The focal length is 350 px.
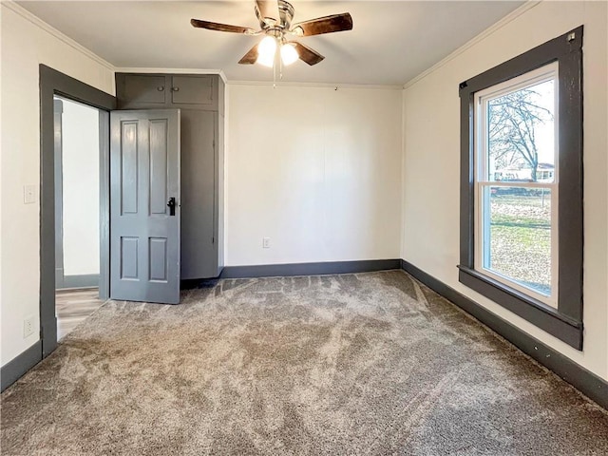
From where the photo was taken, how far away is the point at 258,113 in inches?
171

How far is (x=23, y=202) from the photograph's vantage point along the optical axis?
231 cm

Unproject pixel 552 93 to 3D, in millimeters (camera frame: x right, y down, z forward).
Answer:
(1679, -909, 2336)

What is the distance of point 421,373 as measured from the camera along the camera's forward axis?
224 centimetres

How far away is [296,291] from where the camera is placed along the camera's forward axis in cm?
396

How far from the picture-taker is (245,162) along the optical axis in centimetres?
436

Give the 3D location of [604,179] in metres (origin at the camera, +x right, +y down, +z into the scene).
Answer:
(1.65, -0.27, 1.90)

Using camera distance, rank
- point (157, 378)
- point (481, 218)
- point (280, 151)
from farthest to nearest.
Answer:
point (280, 151)
point (481, 218)
point (157, 378)

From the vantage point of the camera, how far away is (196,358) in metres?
2.44

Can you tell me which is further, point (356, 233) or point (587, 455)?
point (356, 233)

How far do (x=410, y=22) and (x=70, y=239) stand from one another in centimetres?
425

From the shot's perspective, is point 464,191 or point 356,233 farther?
point 356,233

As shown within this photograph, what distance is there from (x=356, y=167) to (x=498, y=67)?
2.10m

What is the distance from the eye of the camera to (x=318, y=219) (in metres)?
4.56

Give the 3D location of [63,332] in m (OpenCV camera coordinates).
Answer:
(-1.99, 0.87, 2.86)

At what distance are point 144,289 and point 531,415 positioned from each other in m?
3.37

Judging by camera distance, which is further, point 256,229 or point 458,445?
point 256,229

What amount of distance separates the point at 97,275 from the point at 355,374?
3.43 m

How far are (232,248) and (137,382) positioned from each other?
2.38 m

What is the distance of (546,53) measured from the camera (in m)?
2.25

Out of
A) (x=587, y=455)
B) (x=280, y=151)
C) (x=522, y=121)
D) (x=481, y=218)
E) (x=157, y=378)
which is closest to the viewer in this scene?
(x=587, y=455)

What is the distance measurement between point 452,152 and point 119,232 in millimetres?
3527

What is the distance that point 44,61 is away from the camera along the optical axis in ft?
8.34
